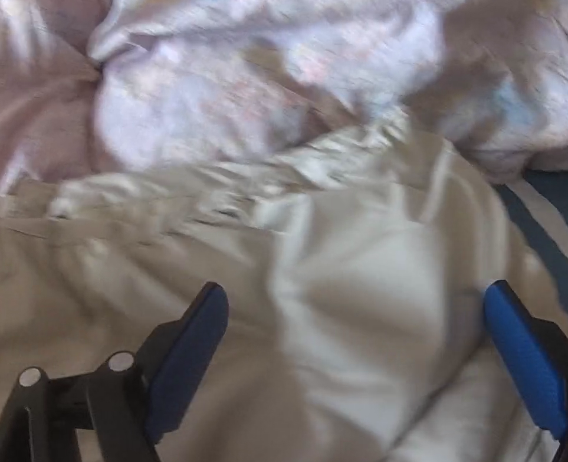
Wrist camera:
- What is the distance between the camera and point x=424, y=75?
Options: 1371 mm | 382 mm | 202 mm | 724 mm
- 202 mm
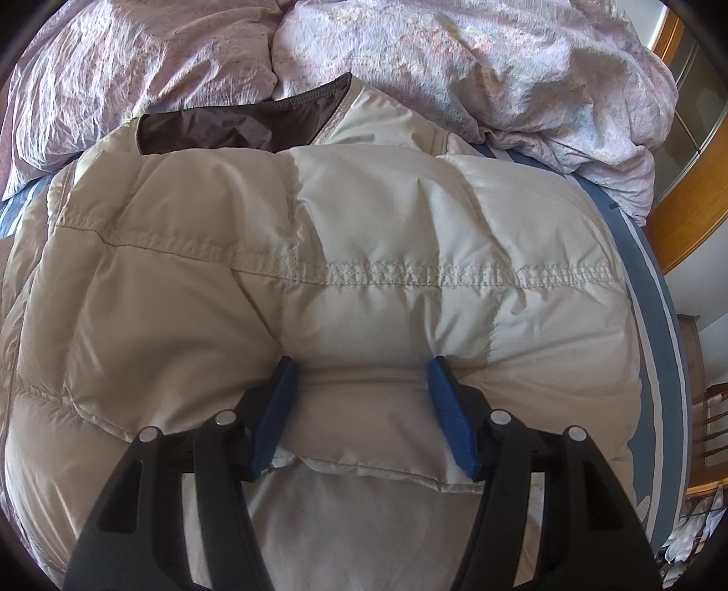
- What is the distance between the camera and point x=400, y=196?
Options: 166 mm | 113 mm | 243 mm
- 113 mm
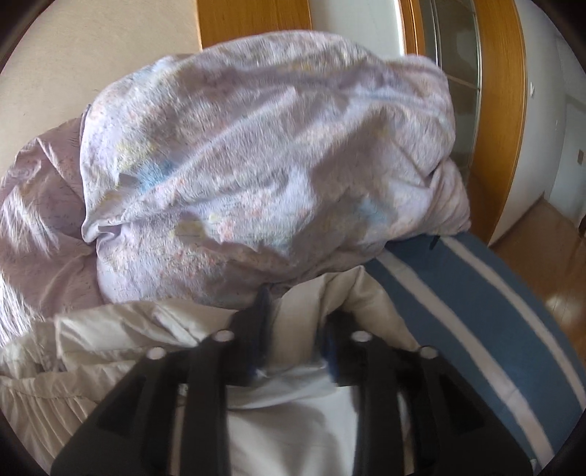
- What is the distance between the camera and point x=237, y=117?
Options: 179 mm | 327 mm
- 179 mm
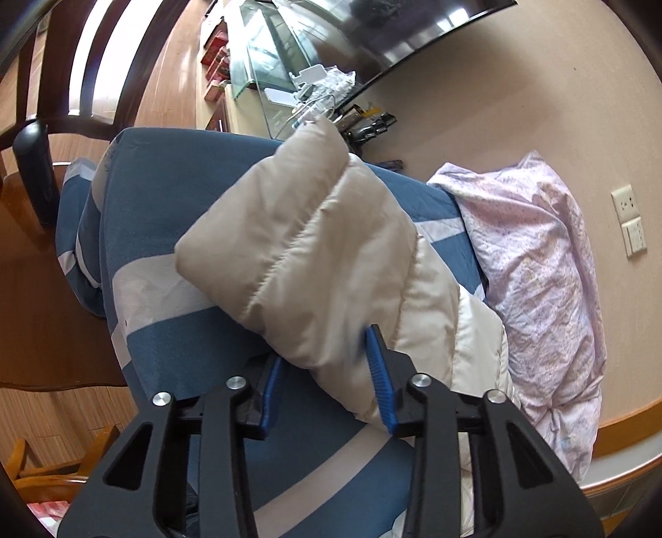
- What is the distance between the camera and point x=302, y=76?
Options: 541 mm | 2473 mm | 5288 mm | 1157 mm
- 541 mm
